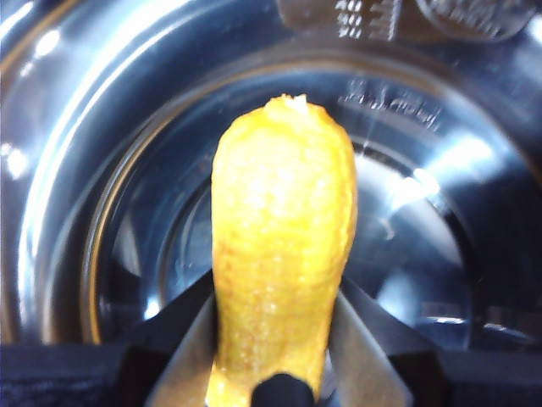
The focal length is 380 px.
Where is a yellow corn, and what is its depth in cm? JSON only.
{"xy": [284, 246], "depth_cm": 9.1}
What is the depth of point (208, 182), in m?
0.179
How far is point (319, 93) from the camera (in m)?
0.153
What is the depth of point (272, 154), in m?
0.090
